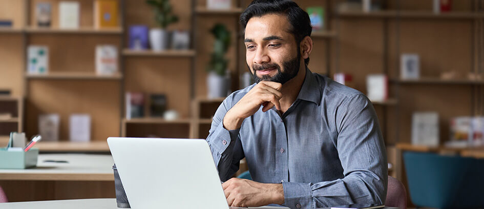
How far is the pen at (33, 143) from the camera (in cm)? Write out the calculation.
Edges: (23, 150), (40, 135)
Actual size across the line of sight: about 10.0 cm
Size in pixels = sqrt((40 - 23)^2 + (150 - 135)^2) = 23 px
Focal length: about 530 px
Distance from the camera = focal length * actual size / size in pixels = 530 * 10.0 / 23 = 230.4 cm
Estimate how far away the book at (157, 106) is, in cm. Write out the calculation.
Edges: (158, 93), (159, 117)
Actual size across the line of sight: about 22.1 cm
Size in pixels = sqrt((159 - 158)^2 + (117 - 93)^2) = 24 px
Distance from the camera = focal length * actual size / size in pixels = 530 * 22.1 / 24 = 488.0 cm
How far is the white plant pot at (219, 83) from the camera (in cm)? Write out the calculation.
Edges: (213, 71), (213, 98)
Actual size across the line of sight: about 24.5 cm
Size in pixels = 98 - 71 = 27 px
Distance from the camera = focal length * actual size / size in pixels = 530 * 24.5 / 27 = 480.9 cm
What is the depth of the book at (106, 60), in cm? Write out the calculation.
Edges: (106, 44), (106, 75)
Actual size across the line of sight: about 27.9 cm
Size in pixels = 75 - 44 = 31 px
Distance from the camera = focal length * actual size / size in pixels = 530 * 27.9 / 31 = 477.0 cm
